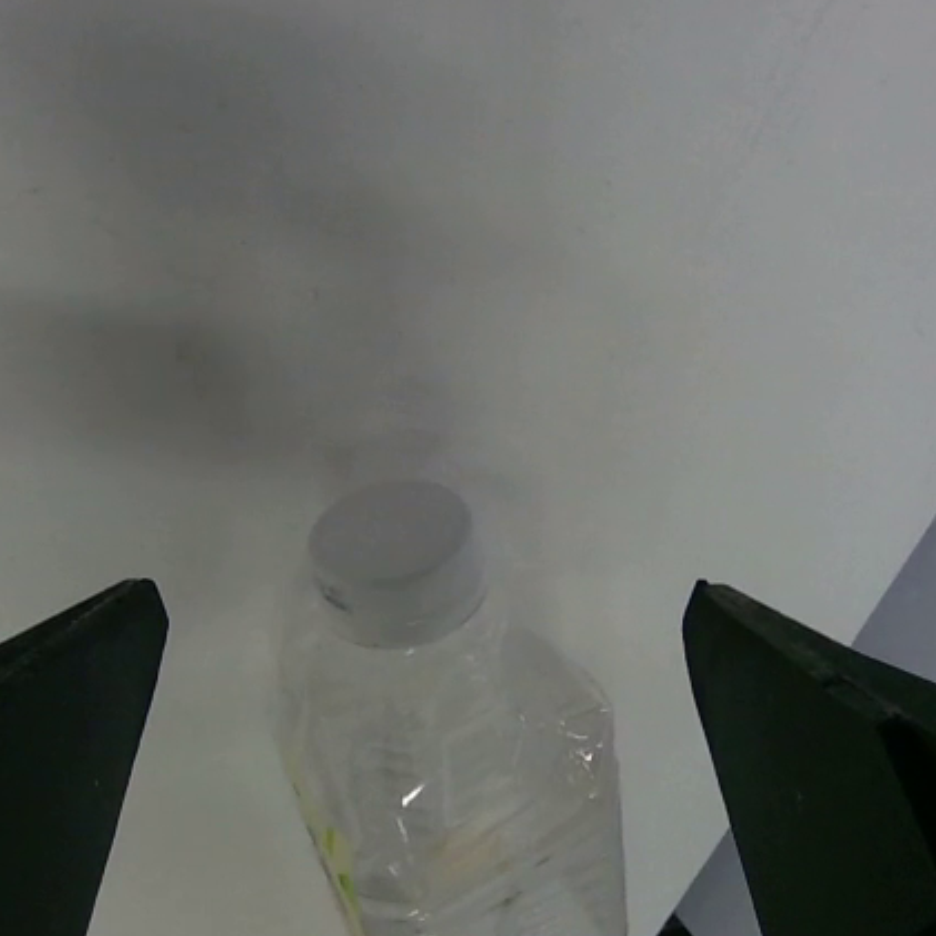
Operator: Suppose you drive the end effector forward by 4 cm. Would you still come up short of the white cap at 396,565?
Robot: yep
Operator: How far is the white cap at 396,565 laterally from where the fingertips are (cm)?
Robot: left: 0.6 cm
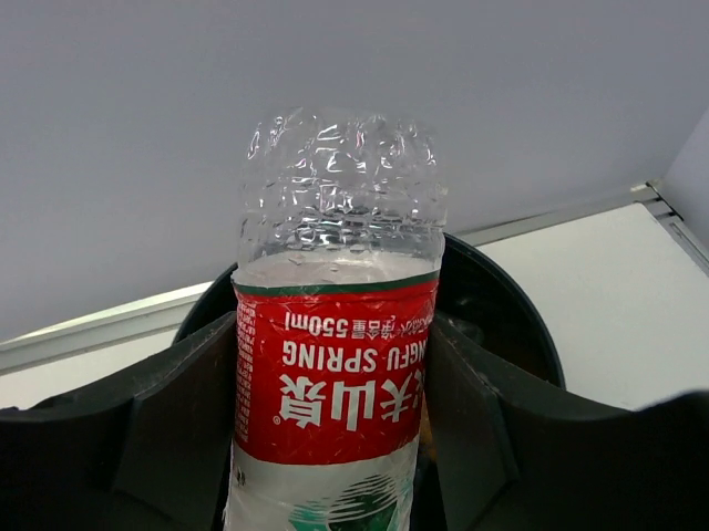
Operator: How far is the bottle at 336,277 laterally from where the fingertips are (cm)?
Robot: right: 0.2 cm
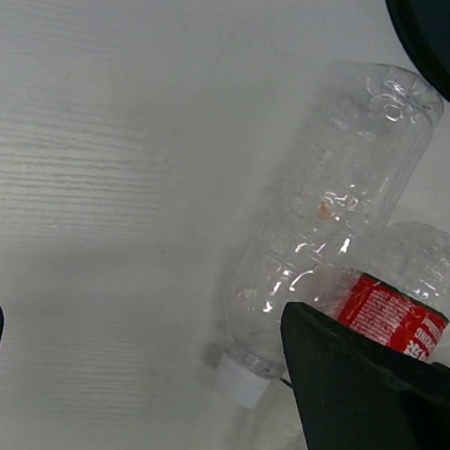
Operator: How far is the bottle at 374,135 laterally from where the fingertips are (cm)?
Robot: right: 14.7 cm
